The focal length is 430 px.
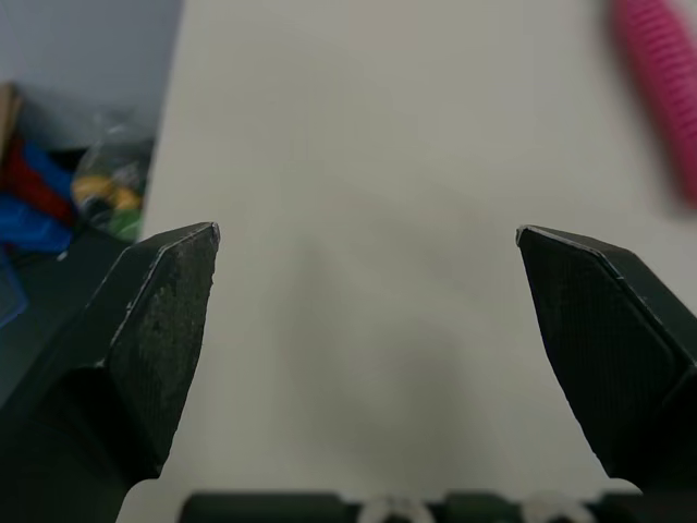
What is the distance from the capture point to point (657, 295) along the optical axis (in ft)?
0.207

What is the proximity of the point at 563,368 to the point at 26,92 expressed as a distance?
1030 millimetres

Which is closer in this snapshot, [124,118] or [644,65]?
[644,65]

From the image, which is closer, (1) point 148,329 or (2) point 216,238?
(1) point 148,329

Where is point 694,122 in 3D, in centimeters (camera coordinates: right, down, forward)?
(12.6, -5.0, 15.3)

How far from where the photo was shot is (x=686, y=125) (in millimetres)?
154

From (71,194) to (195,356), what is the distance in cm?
94.1

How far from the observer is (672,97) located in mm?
161

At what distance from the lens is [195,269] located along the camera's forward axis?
0.274ft

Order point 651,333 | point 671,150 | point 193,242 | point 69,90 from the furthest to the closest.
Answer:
point 69,90
point 671,150
point 193,242
point 651,333

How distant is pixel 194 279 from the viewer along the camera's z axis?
0.082 m

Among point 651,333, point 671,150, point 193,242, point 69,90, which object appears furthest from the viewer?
point 69,90

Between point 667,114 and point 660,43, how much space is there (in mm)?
35

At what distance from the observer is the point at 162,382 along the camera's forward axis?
2.62 inches

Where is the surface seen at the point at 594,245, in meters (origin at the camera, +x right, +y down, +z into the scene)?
(0.044, -0.003, 0.076)

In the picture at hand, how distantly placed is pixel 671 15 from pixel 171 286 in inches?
8.74

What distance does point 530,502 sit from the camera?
53 mm

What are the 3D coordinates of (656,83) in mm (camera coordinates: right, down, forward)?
(122, -70, 167)

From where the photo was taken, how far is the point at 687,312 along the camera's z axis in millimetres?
61

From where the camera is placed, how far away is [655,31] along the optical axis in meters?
0.174

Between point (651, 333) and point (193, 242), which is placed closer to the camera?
point (651, 333)
